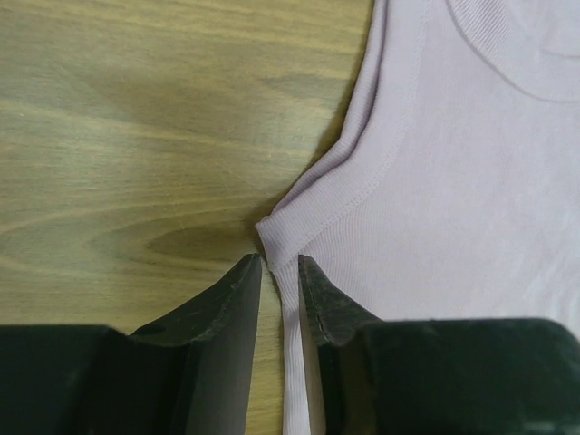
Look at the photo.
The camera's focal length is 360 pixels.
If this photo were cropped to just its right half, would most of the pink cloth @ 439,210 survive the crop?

yes

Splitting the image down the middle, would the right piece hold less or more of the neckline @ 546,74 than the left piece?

more

